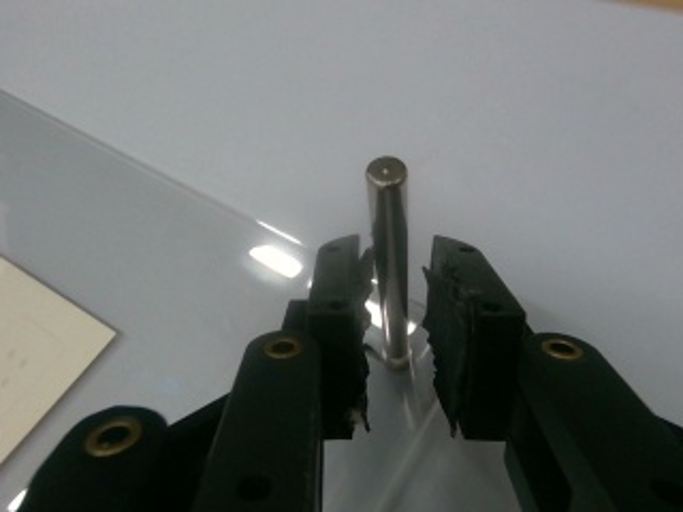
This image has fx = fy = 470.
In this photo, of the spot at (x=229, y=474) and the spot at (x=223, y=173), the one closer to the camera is the spot at (x=229, y=474).
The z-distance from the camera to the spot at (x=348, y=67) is 201 mm.
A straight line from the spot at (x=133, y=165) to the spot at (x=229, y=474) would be 164 mm long.
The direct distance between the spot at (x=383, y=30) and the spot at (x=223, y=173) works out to 105 mm.
